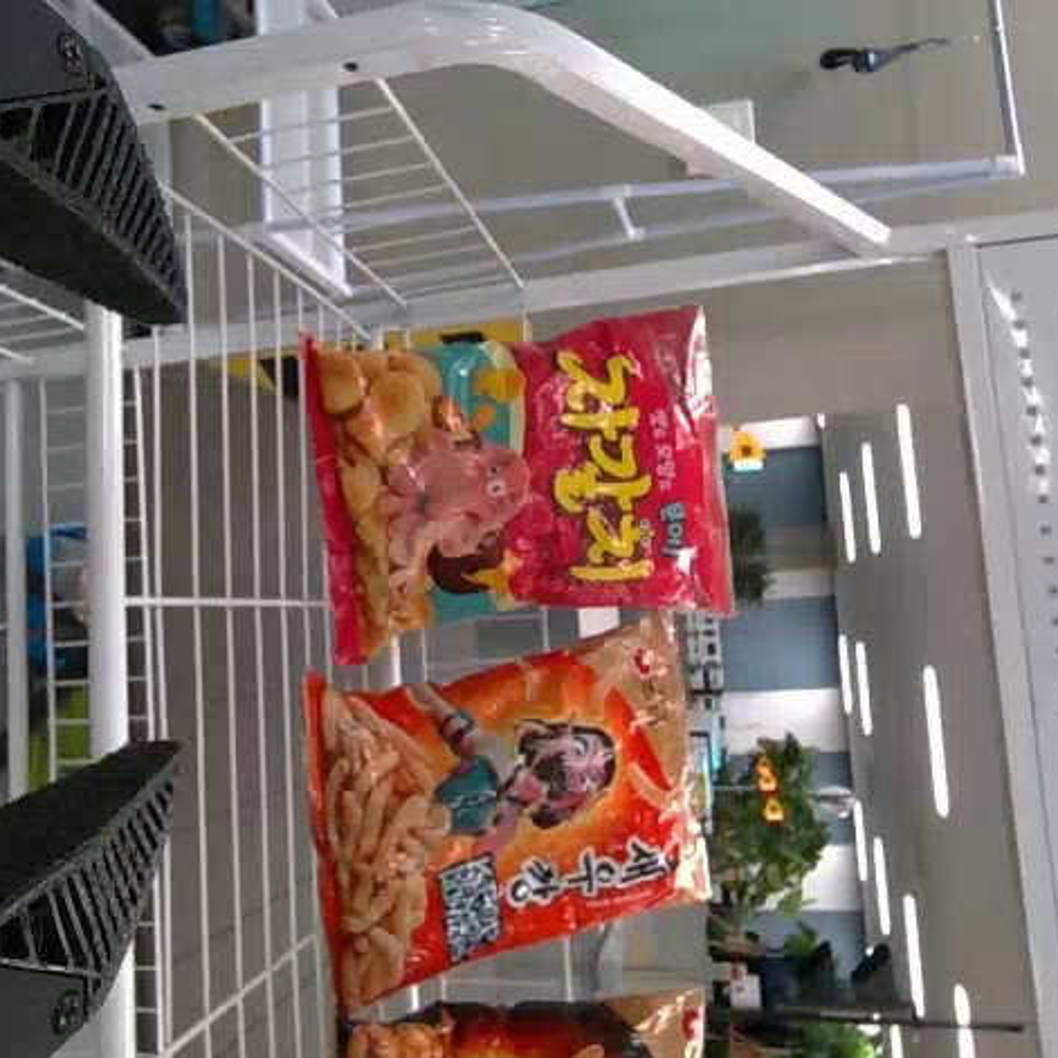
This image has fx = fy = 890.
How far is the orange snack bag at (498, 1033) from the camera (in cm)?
45.4
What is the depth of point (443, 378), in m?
0.46
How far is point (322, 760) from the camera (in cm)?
43.0
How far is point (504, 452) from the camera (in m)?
0.46
